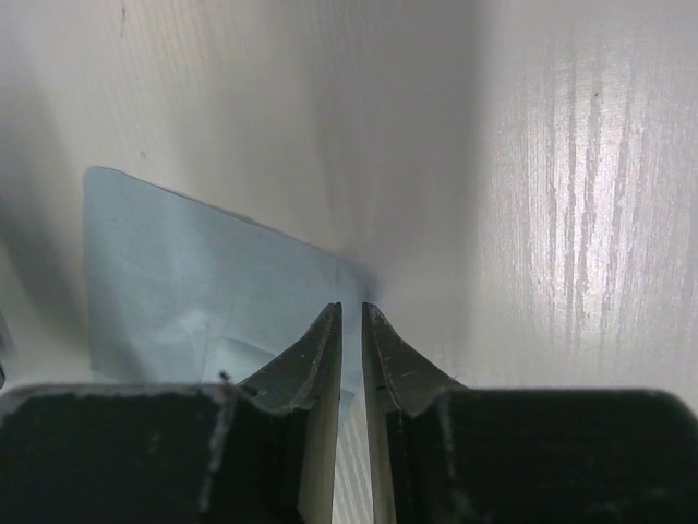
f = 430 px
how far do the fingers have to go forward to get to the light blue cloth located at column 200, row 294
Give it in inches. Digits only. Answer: 0.9
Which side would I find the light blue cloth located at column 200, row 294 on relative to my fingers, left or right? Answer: left
